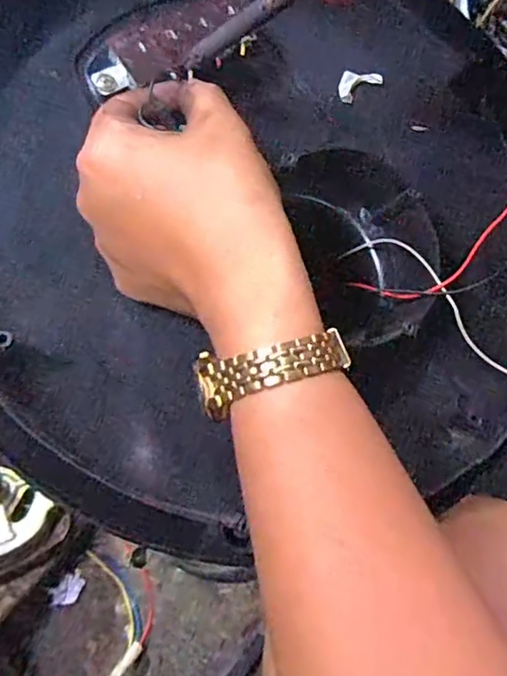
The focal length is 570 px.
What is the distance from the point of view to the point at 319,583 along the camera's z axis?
6.84 inches

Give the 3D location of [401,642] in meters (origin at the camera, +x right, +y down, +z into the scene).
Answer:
(0.039, 0.076, 0.167)

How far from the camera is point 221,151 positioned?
21.0 centimetres

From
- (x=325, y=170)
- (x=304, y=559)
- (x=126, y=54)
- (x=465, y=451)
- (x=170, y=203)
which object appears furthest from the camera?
(x=325, y=170)

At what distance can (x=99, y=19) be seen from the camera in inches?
10.64

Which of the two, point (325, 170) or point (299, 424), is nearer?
point (299, 424)

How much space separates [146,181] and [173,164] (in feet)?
0.040

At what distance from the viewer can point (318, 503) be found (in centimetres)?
17.6

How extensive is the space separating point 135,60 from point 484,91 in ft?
0.662

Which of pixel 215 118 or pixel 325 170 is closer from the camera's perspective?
pixel 215 118

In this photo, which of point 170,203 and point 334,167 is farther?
point 334,167

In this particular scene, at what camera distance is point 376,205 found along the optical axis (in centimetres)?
32.0

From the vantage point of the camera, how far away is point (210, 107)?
0.225 metres

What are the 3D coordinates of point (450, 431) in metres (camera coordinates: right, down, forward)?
(0.097, 0.042, 0.289)

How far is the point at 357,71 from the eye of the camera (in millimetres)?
310

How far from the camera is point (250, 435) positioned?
7.42 inches

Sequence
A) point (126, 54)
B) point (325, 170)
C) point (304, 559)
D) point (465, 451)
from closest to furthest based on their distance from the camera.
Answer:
1. point (304, 559)
2. point (126, 54)
3. point (465, 451)
4. point (325, 170)

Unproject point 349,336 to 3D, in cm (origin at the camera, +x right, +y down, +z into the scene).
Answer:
(5.2, -0.3, 30.8)

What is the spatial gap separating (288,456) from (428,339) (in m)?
0.157

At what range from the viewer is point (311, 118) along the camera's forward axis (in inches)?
12.46

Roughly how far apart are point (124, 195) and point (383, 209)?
165 mm

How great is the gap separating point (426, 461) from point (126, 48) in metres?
0.243

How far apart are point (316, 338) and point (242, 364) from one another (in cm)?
2.6
